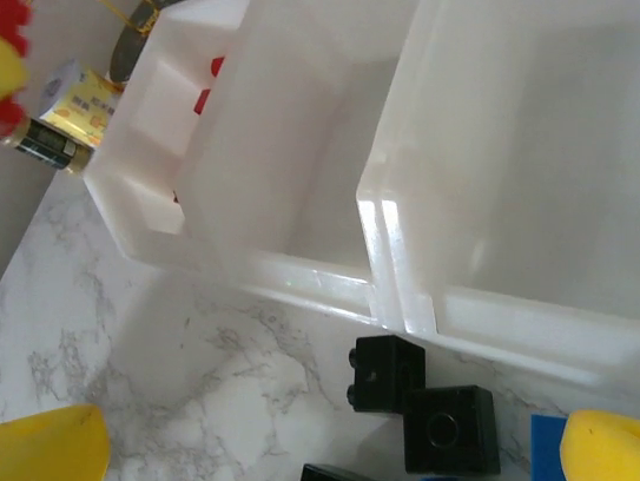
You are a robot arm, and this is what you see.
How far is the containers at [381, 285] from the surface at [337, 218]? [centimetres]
about 9.7 cm
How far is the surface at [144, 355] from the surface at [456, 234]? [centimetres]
about 25.1 cm
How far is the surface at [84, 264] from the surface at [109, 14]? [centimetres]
about 39.4 cm
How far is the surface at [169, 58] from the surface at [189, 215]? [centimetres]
about 15.8 cm
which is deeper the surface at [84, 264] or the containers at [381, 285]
the surface at [84, 264]
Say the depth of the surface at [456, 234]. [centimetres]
about 19.4 cm
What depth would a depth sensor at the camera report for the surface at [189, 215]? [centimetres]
about 25.1 cm
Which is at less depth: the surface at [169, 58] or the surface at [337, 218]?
the surface at [337, 218]
